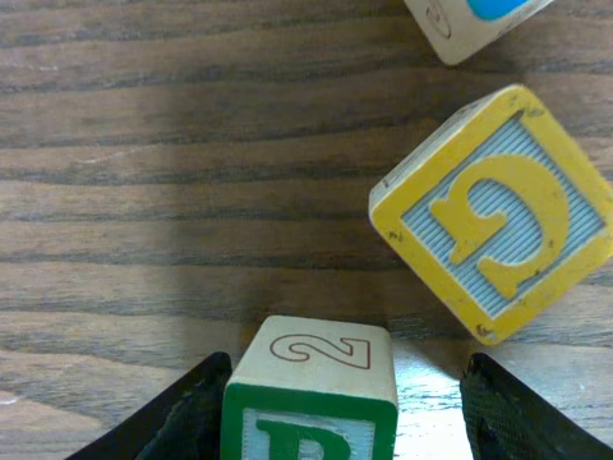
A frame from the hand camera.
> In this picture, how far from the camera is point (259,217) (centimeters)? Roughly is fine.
10 cm.
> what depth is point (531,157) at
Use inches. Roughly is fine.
2 in.
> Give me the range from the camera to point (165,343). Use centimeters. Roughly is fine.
11 cm.
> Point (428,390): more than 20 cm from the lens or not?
No.
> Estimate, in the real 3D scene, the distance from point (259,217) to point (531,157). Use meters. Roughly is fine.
0.06 m.
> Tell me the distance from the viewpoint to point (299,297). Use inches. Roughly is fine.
4 in.
